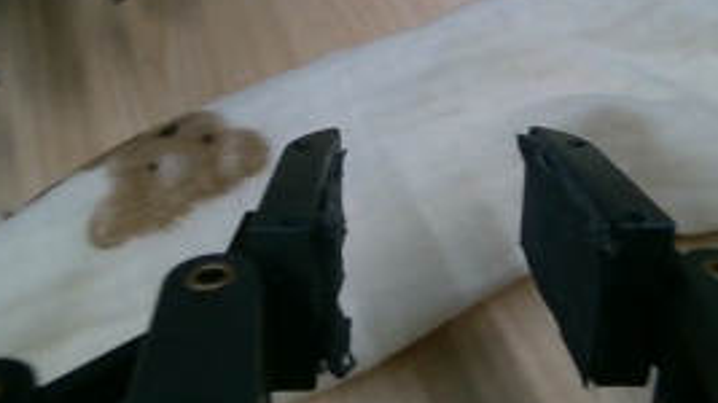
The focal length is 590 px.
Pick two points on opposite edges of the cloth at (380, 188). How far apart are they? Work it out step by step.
Physical span ≈ 7.3 cm
Endpoints: (344, 52), (420, 338)
Span in the image = √((420 − 344)² + (338 − 52)²) = 296 px
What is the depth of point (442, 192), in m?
0.134
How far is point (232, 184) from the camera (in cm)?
12.2
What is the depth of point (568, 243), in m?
0.077
